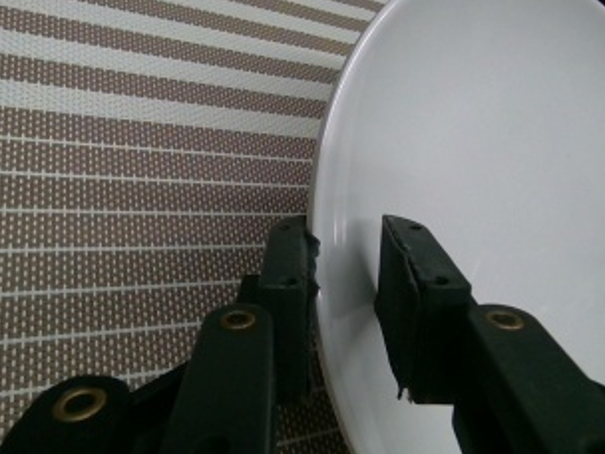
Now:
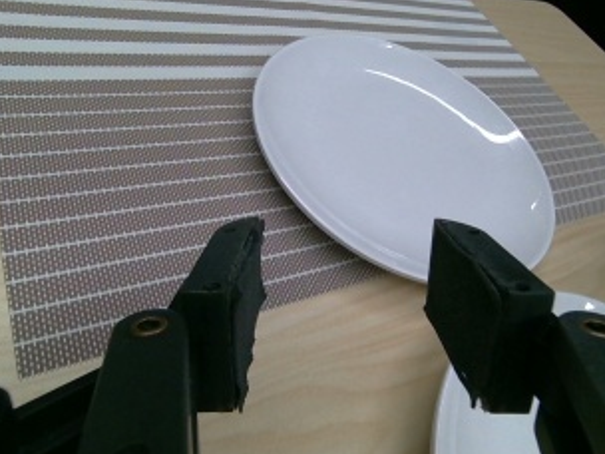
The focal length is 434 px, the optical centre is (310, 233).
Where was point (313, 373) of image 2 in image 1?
out of view
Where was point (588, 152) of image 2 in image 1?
out of view
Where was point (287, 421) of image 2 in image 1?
out of view
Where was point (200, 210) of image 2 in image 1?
hidden
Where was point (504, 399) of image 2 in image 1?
on the gripper
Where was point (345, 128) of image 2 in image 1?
hidden
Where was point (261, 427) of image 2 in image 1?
out of view
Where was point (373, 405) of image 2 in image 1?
out of view
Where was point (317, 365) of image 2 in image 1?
out of view
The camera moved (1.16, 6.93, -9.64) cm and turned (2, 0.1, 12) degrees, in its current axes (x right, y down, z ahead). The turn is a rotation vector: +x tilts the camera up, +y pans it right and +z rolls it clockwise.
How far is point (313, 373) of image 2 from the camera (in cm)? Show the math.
In image 1: out of view, so can't triangulate
Depth ≈ 18.4 cm
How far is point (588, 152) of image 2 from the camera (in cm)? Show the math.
In image 1: out of view, so can't triangulate
Depth ≈ 36.9 cm
